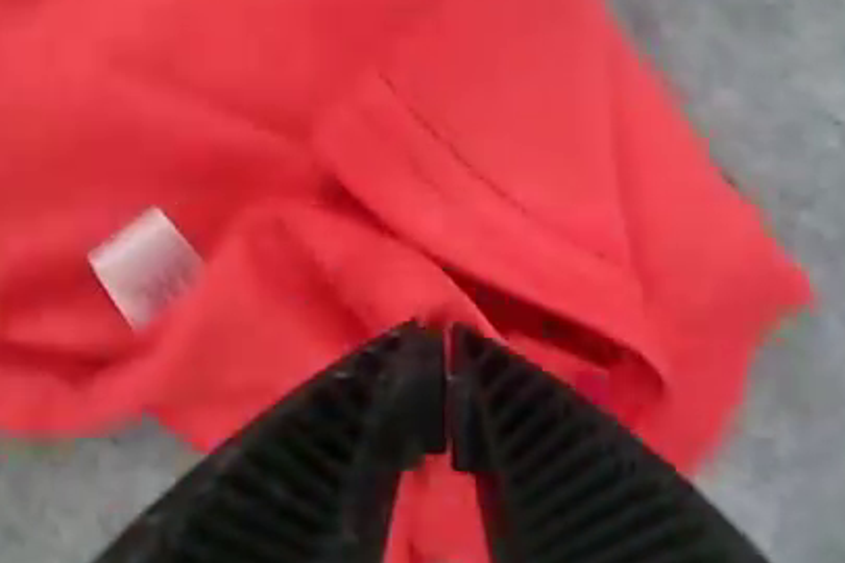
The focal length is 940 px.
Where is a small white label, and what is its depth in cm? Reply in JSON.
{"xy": [145, 267], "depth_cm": 17.6}
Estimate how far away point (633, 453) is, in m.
0.105
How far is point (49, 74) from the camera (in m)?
0.165
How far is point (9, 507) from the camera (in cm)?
21.0
